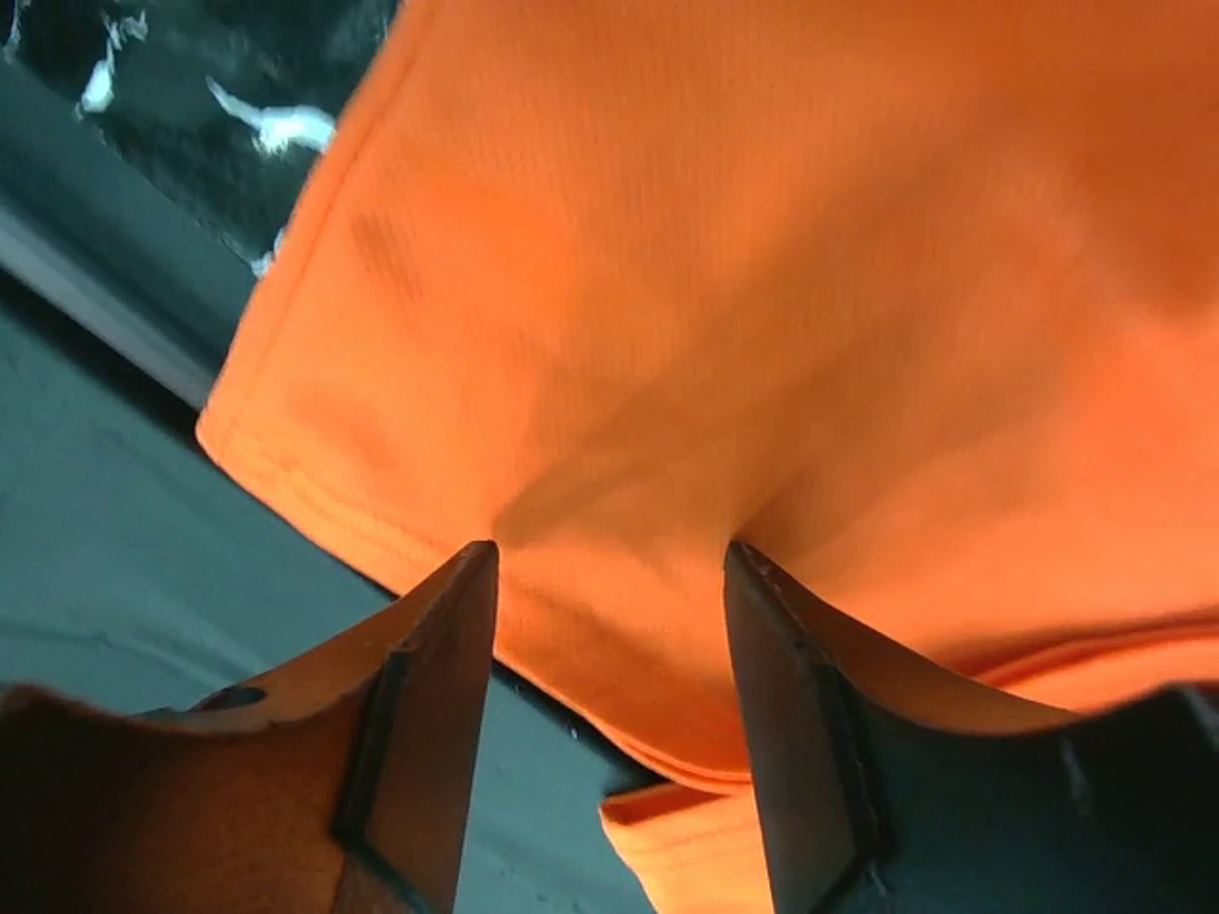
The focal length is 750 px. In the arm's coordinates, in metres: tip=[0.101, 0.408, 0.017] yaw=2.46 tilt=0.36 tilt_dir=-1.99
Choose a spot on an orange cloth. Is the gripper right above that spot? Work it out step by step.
Orange cloth: at (840, 284)
Spot straight below the gripper: (611, 543)
Offset right in the image ≈ 0.039 m
Offset up in the image ≈ 0.056 m
Image right, in the arm's axes = (cos(yaw), sin(yaw)) = (cos(2.46), sin(2.46)) = (-0.777, 0.630)
Image up, in the arm's axes = (-sin(yaw), cos(yaw)) = (-0.630, -0.777)
Move = offset right * image right + offset up * image up = 0.039 * (-0.777, 0.630) + 0.056 * (-0.630, -0.777) = (-0.066, -0.019) m
New position = tip + move = (0.101, 0.408) + (-0.066, -0.019) = (0.035, 0.389) m
Distance to move = sqrt((-0.066)^2 + (-0.019)^2) = 0.069 m
Lined up (within 0.02 m)? 0.069 >= 0.02, so no
